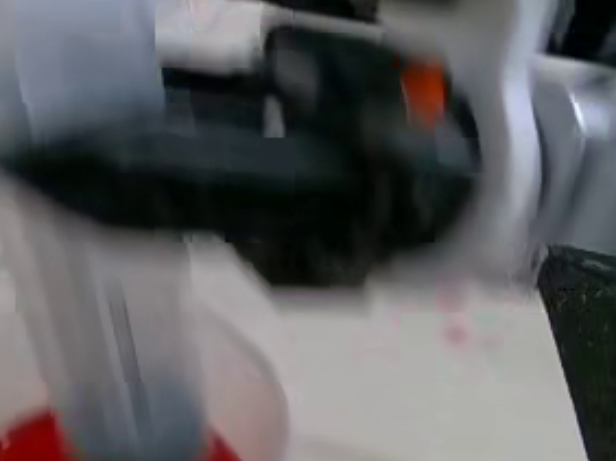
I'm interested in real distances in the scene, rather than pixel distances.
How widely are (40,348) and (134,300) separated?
0.028m

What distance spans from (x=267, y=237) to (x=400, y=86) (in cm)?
5.1

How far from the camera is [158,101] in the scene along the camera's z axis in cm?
15.6

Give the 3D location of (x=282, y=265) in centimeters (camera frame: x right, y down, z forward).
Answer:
(-0.5, 0.7, 17.6)

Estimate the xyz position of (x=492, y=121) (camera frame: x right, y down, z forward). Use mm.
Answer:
(39, -24, 198)

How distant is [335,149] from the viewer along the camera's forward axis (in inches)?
6.65

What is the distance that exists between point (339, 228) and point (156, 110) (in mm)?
42

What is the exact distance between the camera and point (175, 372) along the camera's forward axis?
0.195 m

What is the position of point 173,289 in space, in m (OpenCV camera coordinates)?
(-0.029, 0.013, 0.184)

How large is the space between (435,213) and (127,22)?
0.073 meters

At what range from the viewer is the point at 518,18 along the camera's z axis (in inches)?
7.59

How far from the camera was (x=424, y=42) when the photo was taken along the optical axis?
0.209 metres

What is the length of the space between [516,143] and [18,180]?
11.0cm

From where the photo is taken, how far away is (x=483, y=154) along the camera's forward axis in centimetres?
19.6

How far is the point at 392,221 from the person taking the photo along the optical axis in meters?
0.174

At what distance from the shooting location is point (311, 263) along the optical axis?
6.91 inches

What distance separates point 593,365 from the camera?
96 millimetres
